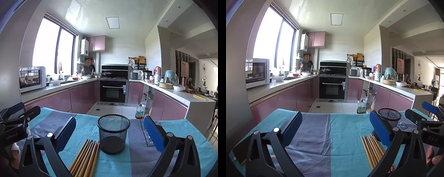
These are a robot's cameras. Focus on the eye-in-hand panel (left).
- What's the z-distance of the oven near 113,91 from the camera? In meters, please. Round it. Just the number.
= 2.47
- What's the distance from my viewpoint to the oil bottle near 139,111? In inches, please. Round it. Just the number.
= 67
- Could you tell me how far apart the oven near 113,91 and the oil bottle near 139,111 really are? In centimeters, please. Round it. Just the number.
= 104
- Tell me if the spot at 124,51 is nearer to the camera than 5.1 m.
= yes
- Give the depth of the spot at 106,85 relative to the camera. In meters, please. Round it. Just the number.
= 2.46
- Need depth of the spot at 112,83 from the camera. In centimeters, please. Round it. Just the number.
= 242
